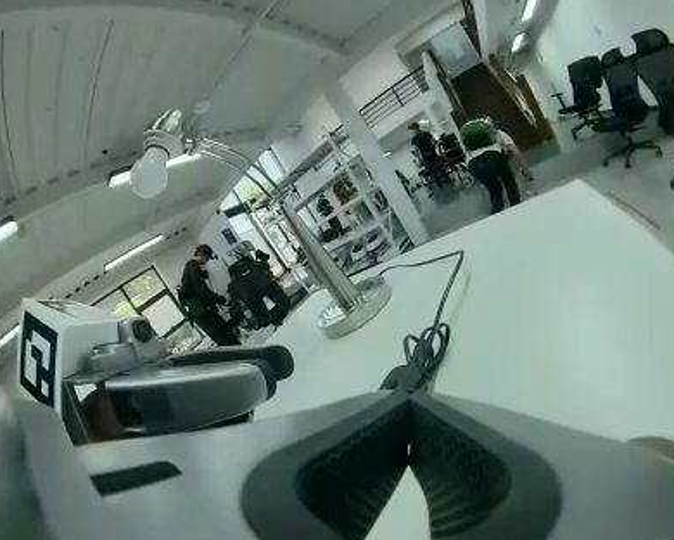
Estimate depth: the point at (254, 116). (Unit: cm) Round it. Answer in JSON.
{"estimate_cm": 367}

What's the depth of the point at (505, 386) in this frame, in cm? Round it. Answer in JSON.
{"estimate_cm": 16}

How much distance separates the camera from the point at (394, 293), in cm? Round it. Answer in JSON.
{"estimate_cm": 45}

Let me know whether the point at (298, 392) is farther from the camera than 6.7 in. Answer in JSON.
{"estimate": true}

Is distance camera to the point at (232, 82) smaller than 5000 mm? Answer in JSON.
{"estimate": true}

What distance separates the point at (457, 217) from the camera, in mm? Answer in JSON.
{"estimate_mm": 3363}

